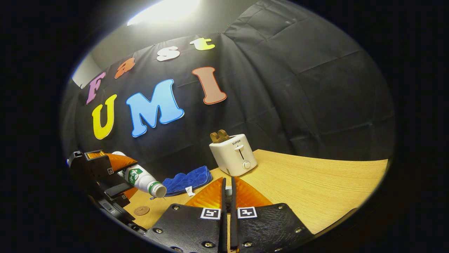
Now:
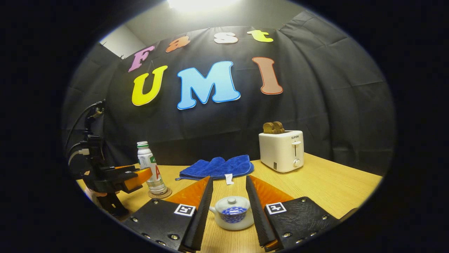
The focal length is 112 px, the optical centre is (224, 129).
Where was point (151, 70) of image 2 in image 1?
[104, 100]
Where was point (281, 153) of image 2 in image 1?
[228, 160]
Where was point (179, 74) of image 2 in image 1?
[127, 102]
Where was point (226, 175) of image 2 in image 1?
[186, 188]
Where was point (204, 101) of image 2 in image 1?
[153, 125]
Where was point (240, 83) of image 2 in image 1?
[183, 99]
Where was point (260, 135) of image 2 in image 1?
[210, 145]
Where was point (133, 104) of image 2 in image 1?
[96, 138]
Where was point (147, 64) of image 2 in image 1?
[100, 94]
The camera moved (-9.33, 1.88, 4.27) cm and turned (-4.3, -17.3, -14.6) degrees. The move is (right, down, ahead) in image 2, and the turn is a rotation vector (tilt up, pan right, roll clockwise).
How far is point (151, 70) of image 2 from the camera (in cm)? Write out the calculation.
Same point in image 1: (104, 100)
Lens distortion: too large to triangulate
Depth by eye ≈ 62.6 cm
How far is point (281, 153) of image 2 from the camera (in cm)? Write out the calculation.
Same point in image 1: (228, 160)
Lens distortion: too large to triangulate
Depth by eye ≈ 33.9 cm
